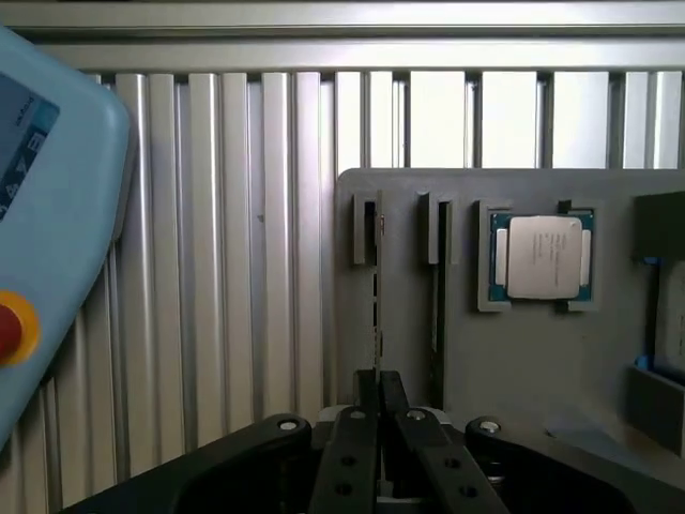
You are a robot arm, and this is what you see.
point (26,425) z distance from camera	241 millimetres.
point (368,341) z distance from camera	232 millimetres.
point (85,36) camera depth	232 millimetres.
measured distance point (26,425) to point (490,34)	345 millimetres.
